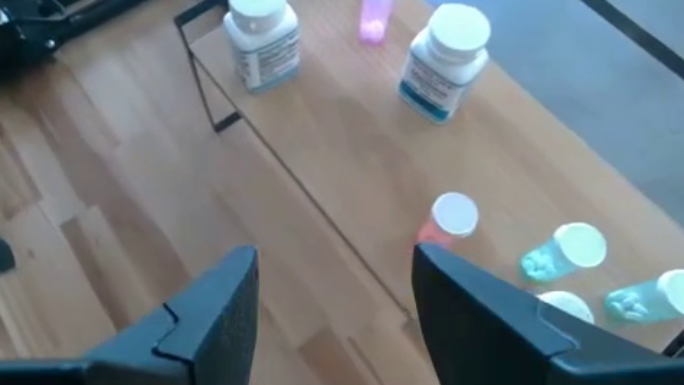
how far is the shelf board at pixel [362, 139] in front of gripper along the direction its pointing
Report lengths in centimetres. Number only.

25.9

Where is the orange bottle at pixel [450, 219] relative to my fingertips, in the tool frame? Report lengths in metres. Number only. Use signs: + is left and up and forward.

(-0.080, -0.062, 0.157)

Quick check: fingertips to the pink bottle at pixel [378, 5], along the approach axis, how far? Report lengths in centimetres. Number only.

28.8

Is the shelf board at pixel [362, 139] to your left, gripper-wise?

no

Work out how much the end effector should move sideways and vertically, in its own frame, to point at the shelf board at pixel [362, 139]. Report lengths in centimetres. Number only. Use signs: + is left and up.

(-3.9, -4.0)

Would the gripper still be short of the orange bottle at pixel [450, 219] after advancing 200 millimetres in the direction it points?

no

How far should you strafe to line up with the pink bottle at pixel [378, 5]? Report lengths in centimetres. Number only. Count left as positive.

-5.1

